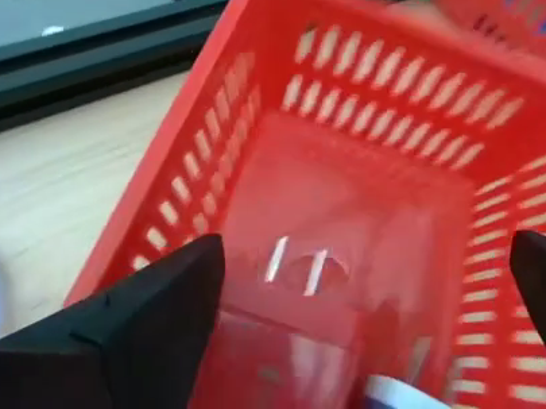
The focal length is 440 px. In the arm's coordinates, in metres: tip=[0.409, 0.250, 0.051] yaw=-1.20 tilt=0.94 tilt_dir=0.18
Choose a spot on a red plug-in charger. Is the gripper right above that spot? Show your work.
Red plug-in charger: pixel (294, 277)
Going straight down, the gripper lands at: (319, 300)
Error right in the image ~ -0.009 m
Error up in the image ~ 0.008 m
Image right, in the arm's axes = (cos(yaw), sin(yaw)) = (cos(-1.20), sin(-1.20)) = (0.362, -0.932)
Image up, in the arm's axes = (-sin(yaw), cos(yaw)) = (0.932, 0.362)
Move = error right * image right + error up * image up = -0.009 * (0.362, -0.932) + 0.008 * (0.932, 0.362) = (0.004, 0.011) m
Target = tip + move = (0.409, 0.250) + (0.004, 0.011) = (0.413, 0.261) m
Length of the move = sqrt(0.004**2 + 0.011**2) = 0.012 m
Lined up (within 0.02 m)? 0.012 < 0.02, so yes
